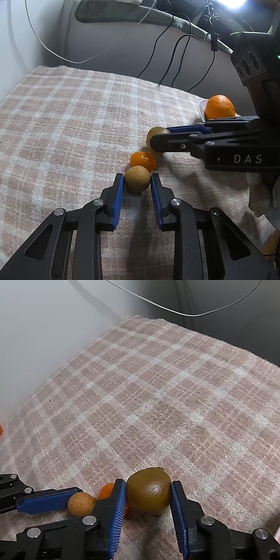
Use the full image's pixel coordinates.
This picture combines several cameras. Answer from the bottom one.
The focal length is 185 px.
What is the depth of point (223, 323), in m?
0.315
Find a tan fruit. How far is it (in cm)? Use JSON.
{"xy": [80, 504], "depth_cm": 12.8}
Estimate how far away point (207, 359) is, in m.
0.194
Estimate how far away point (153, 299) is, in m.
0.323
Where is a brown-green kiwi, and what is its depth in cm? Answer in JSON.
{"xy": [149, 491], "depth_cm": 11.3}
